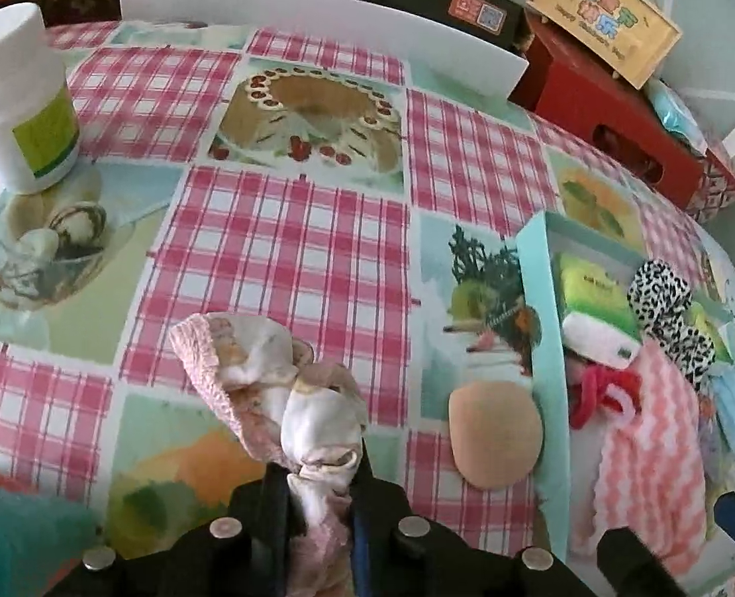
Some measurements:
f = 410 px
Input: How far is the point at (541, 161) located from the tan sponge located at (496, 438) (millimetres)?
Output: 237 mm
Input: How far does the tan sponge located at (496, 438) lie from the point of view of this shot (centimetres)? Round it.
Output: 16 cm
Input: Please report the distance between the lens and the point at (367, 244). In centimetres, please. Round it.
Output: 21 cm
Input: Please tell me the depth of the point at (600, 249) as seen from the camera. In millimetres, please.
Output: 242 mm
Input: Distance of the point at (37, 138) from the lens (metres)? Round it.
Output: 0.14 m
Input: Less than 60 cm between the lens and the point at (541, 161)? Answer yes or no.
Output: yes
